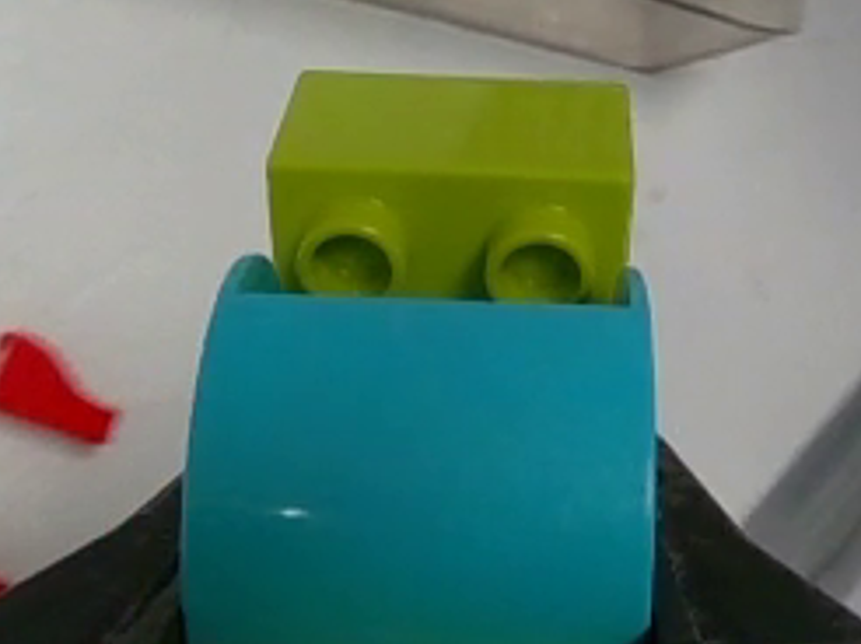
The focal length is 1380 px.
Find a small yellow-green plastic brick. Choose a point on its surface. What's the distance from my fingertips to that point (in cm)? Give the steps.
Where the fingertips would meet: at (449, 458), depth ≈ 14.9 cm
Small yellow-green plastic brick: at (442, 187), depth ≈ 11.6 cm
Forward = object depth - fingertip depth = 11.6 - 14.9 = -3.3 cm
Right of the fingertips ≈ 0.1 cm
Down from the fingertips ≈ -2.7 cm
Straight-line distance = √(forward² + right² + down²) = √((-3.3)² + 0.1² + (-2.7)²) = 4.3 cm
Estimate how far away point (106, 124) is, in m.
0.355
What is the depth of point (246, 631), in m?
0.097
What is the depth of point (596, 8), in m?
0.390
